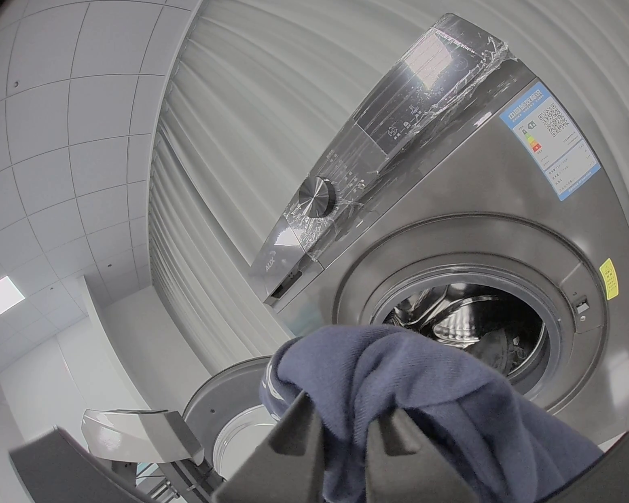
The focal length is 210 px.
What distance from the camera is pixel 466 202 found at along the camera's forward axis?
0.191m

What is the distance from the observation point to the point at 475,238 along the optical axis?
0.201m

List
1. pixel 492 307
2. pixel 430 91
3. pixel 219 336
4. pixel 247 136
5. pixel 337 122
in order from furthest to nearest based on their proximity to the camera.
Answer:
1. pixel 219 336
2. pixel 247 136
3. pixel 337 122
4. pixel 492 307
5. pixel 430 91

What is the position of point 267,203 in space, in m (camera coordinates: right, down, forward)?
(-0.246, -0.252, 1.094)

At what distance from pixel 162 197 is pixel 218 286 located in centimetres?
127.9

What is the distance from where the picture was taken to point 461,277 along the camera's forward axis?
220 millimetres

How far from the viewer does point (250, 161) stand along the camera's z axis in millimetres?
1083

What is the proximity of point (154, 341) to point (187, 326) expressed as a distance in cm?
105.2

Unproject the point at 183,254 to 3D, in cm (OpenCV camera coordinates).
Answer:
(-138.2, 1.7, 204.9)

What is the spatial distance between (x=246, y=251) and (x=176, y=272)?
1708 mm

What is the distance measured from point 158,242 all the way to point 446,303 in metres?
3.321

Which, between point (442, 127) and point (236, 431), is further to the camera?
point (236, 431)

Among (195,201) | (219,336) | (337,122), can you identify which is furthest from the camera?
(219,336)

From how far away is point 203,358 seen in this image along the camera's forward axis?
308.8 cm

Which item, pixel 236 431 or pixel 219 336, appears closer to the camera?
pixel 236 431

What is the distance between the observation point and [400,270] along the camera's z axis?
0.906ft

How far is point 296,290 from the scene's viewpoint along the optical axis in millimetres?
402

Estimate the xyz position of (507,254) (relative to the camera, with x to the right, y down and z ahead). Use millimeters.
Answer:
(222, 1, 183)

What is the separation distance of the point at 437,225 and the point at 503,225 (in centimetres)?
7.7

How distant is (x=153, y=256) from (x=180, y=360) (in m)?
1.850

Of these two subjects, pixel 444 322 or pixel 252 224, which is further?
pixel 252 224

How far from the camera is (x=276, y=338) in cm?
144.1

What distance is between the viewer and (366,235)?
278 mm
